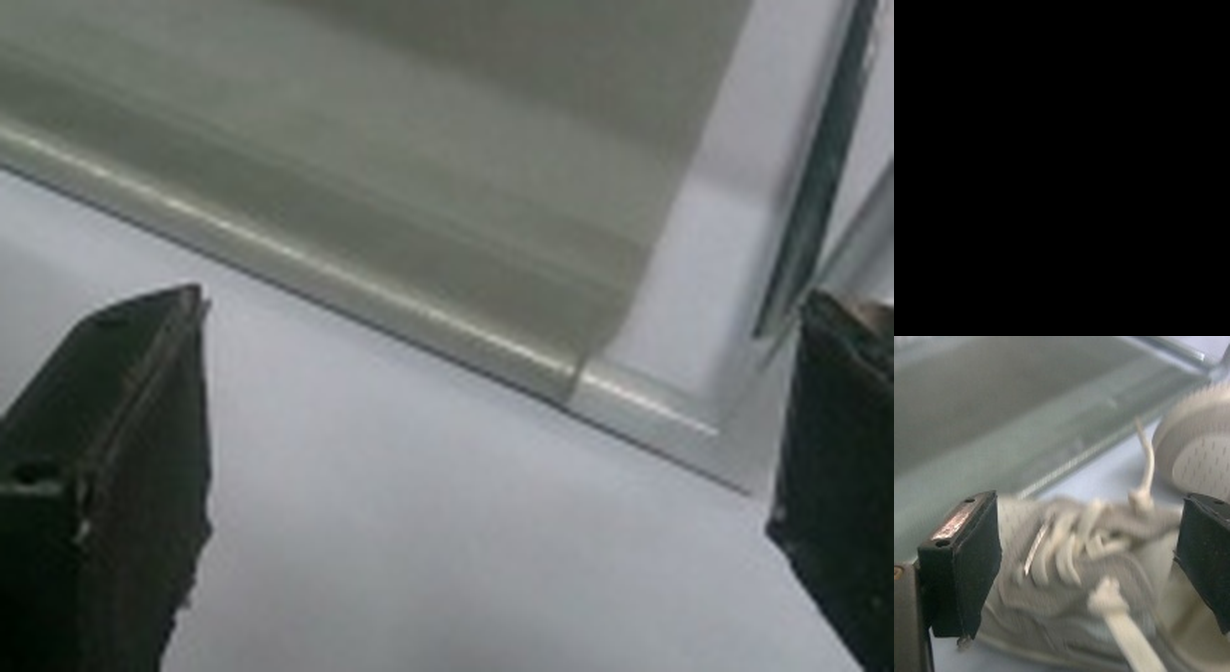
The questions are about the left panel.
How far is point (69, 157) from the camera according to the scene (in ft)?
0.696

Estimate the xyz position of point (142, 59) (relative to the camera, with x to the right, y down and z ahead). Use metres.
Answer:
(-0.065, -0.059, 0.235)

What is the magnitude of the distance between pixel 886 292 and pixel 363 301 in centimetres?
8.7

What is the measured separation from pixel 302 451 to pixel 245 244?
43 mm

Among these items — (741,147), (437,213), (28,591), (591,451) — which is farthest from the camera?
(741,147)

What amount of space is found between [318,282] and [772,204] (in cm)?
10.2

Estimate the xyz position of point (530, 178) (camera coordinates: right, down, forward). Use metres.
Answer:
(0.017, -0.032, 0.231)

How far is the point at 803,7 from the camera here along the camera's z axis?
289mm

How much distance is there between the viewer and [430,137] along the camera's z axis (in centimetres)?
23.4

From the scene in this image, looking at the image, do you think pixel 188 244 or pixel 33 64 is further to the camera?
pixel 33 64

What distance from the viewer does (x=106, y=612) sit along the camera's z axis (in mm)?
73

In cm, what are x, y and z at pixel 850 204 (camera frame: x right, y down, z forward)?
(8.5, -2.8, 24.2)

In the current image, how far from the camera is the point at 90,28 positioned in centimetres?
23.9

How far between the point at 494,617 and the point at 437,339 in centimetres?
5.1

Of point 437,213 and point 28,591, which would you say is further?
point 437,213

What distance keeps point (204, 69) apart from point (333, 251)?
58 mm

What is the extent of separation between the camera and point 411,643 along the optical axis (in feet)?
0.551

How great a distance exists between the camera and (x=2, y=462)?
0.071m

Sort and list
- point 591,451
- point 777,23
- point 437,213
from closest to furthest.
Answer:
point 591,451 < point 437,213 < point 777,23

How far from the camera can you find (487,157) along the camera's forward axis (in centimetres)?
23.3

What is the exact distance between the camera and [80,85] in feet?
0.742

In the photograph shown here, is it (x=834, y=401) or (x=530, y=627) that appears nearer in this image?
(x=834, y=401)

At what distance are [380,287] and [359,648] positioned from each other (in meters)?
0.066
